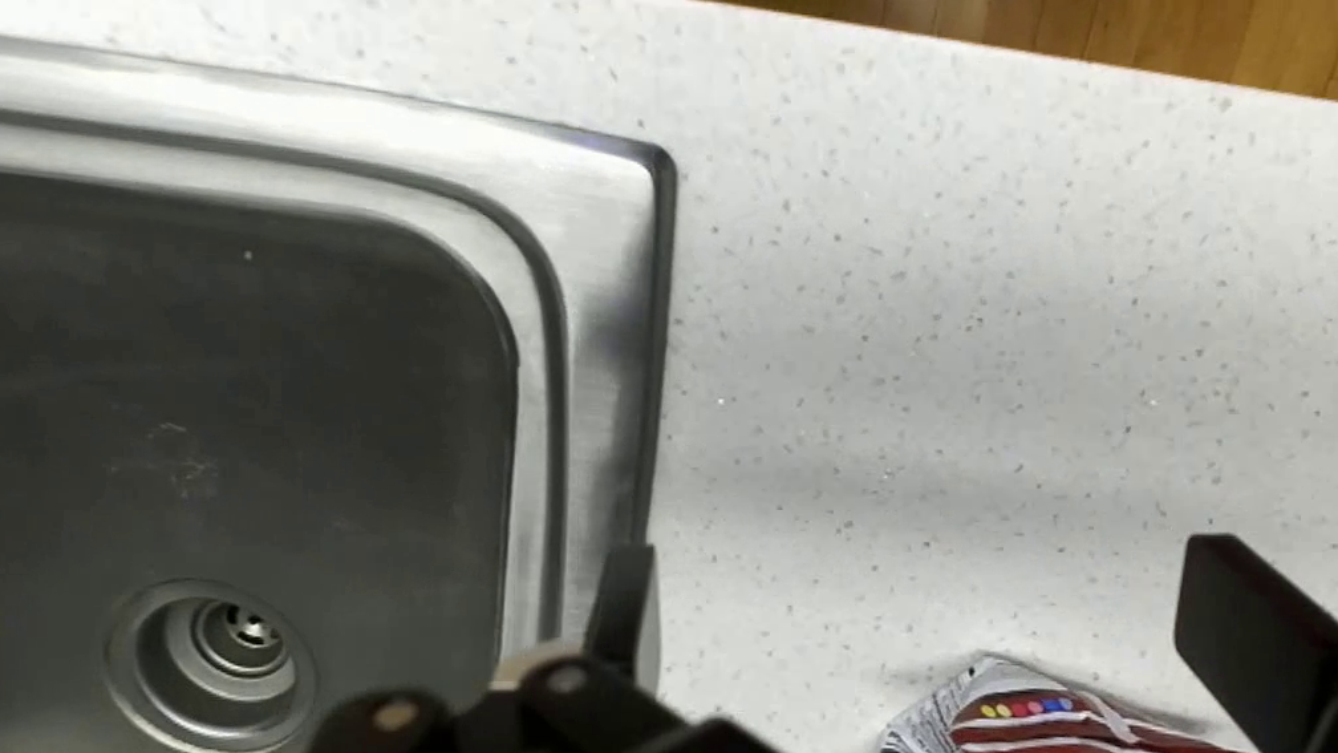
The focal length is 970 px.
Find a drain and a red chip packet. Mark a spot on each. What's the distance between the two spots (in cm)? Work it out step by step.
Drain: pixel (211, 666), depth ~ 57.0 cm
Red chip packet: pixel (1001, 732), depth ~ 33.2 cm
Difference in the image plane ~ 40.0 cm
Depth difference = 57.0 - 33.2 = 23.8 cm
Straight-line distance = sqrt(difference in the image plane**2 + depth difference**2) = sqrt(40.0**2 + 23.8**2) = 46.5 cm
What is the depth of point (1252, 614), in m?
0.137
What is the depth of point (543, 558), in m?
0.362
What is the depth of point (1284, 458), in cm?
35.3
